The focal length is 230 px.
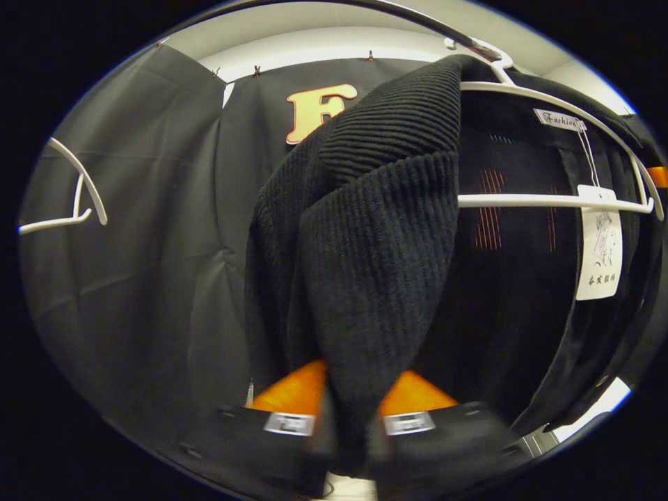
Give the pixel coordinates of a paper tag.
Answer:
(598, 253)

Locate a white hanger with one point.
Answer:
[553,202]

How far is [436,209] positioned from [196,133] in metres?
0.913

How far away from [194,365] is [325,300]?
0.826 m

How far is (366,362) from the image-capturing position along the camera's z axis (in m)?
0.085

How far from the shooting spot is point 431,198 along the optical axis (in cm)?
8.5

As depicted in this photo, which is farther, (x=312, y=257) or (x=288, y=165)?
(x=288, y=165)

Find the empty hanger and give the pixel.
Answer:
(76,202)

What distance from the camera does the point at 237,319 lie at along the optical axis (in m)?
0.803

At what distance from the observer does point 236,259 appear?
79.3 cm

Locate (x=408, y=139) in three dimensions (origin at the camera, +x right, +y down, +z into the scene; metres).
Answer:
(0.031, -0.054, 0.080)

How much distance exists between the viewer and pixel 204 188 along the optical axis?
2.278 feet

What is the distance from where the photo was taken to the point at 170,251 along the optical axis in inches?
21.99

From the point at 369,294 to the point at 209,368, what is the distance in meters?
0.880

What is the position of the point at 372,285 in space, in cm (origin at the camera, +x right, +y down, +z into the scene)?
(1.6, 1.6, 8.8)

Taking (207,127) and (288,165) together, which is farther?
(207,127)

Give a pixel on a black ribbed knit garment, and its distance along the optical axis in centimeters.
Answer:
(379, 264), 8.6 centimeters

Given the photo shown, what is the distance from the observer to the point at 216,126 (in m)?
0.709

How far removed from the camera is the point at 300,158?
5.45 inches

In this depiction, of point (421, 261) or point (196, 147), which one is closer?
point (421, 261)

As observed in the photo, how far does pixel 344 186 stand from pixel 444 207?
0.145ft
